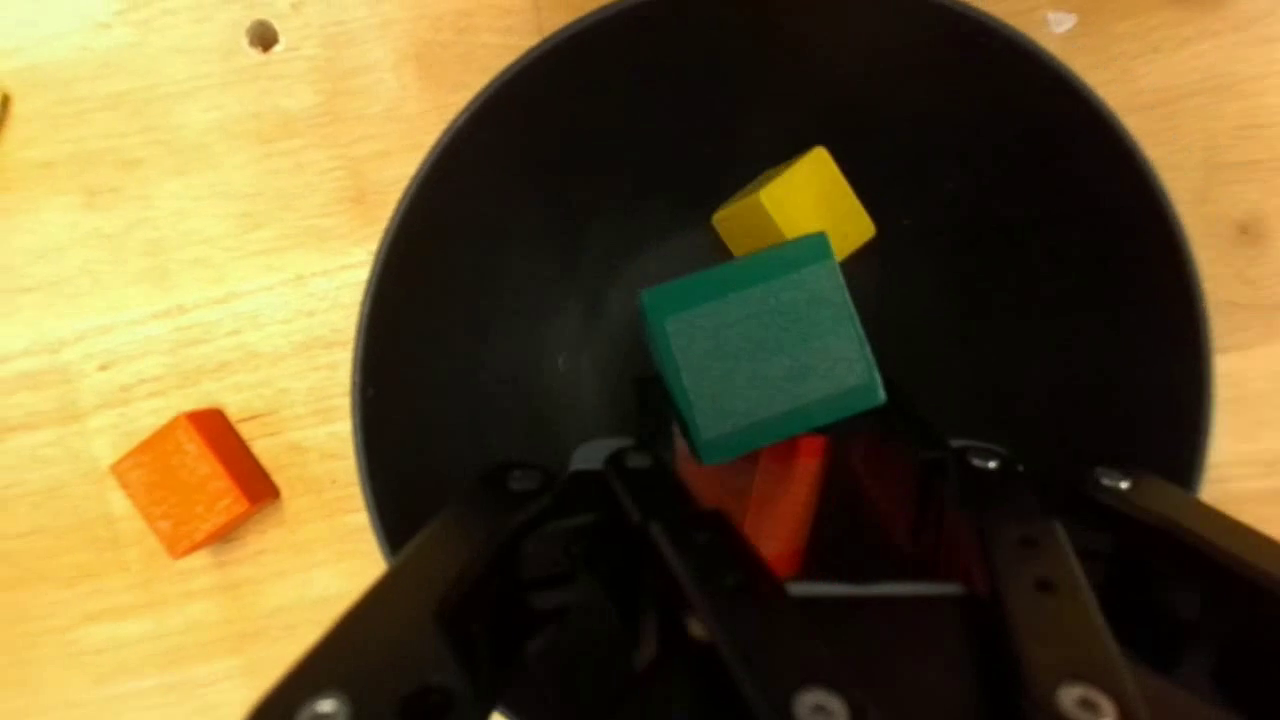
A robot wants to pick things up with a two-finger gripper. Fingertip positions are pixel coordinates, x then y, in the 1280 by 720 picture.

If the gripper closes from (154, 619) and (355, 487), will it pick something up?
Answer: No

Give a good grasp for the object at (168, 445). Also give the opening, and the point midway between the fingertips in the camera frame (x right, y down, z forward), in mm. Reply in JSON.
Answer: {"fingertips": [[127, 527], [276, 409]], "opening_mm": 59, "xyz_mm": [-131, 31, 217]}

